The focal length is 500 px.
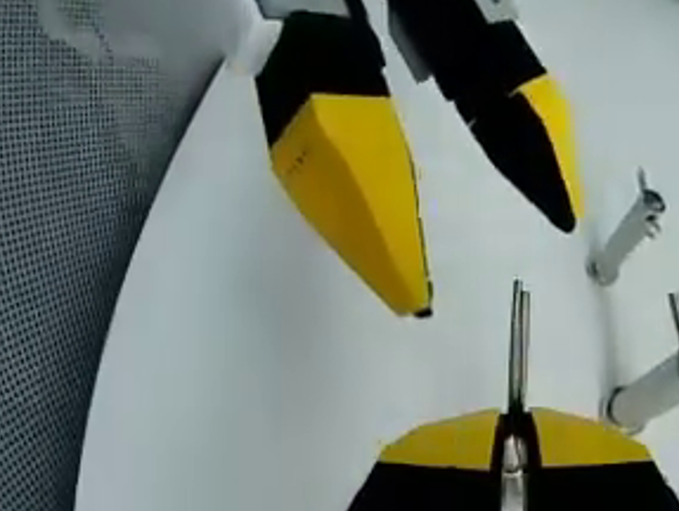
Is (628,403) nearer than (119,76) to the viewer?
Yes

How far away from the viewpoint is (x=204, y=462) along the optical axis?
0.645 feet

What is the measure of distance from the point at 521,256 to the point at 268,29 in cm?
18.9

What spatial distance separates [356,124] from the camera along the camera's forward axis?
10.2 cm

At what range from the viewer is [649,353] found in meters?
0.21

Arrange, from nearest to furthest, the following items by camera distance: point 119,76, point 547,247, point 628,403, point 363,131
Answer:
point 363,131 → point 628,403 → point 547,247 → point 119,76

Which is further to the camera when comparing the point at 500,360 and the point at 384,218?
the point at 500,360

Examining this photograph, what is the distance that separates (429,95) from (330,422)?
0.21m

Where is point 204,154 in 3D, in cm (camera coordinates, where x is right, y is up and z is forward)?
(-8.1, 5.5, 28.4)

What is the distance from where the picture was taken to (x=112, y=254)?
0.893 feet

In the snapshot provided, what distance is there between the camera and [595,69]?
0.33 metres

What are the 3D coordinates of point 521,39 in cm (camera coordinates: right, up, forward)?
(5.4, 6.7, 13.8)

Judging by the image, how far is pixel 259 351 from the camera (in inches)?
8.77

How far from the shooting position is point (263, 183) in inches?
10.74

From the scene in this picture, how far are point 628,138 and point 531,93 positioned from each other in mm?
215

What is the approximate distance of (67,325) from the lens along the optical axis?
239mm

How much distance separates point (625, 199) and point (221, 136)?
0.812 feet

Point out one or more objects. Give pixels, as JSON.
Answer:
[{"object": "cotter pin", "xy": [516, 330]}]
